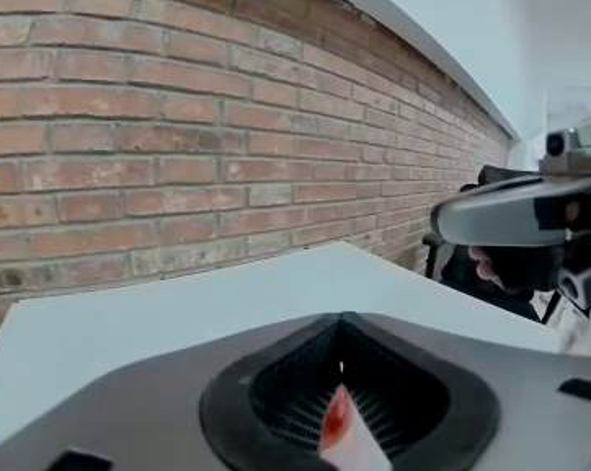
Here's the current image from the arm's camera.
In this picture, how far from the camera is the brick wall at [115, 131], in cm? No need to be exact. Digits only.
36
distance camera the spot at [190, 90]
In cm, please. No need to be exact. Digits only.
40
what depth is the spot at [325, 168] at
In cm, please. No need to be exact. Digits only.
63
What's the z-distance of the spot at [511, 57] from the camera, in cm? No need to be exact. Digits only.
107
